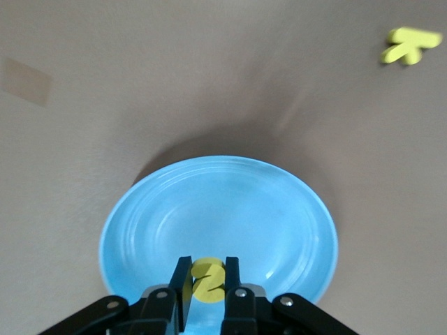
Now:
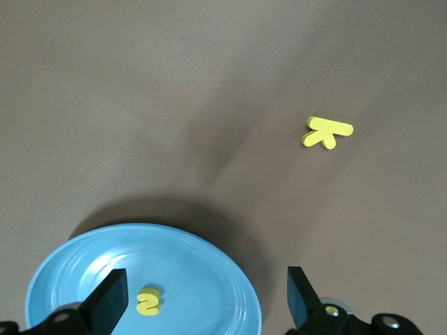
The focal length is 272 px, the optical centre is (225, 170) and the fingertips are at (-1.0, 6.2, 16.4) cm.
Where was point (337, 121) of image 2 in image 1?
[422, 31]
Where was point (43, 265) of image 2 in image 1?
[112, 215]
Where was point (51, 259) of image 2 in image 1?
[118, 208]
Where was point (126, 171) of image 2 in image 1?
[187, 108]
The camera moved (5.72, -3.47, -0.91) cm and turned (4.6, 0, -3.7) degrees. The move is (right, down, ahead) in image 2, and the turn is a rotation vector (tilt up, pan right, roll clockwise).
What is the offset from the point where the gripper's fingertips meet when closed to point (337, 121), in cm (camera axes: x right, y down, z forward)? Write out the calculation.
In image 1: (422, 31)
Lens distortion: small
Corrected for the turn = (422, 31) rotated by (-4.6, 0, 3.7) degrees = (423, 70)
Parallax in x = 423 - 337 = 86 px
Pixels from centre = 423 - 225 = 198 px
Depth = (focal length * move right - pixels from centre * move ahead) / parallax = (272 * 5.72 - 198 * (-0.91)) / 86 = (1555.84 - (-180.18)) / 86 = 1736.02 / 86 = 20.2 cm
Right of the camera = (x - centre x) * depth / focal length = (337 - 225) * 20.2 / 272 = 8.3 cm
Down from the camera = (y - centre y) * depth / focal length = (121 - 170) * 20.2 / 272 = -3.6 cm
Offset = (right, down, depth) - fingertips = (8.3, -3.6, 20.2) - (-1.0, 6.2, 16.4) = (9.3, -9.8, 3.8) cm
Would the fingertips close on that exact spot? no
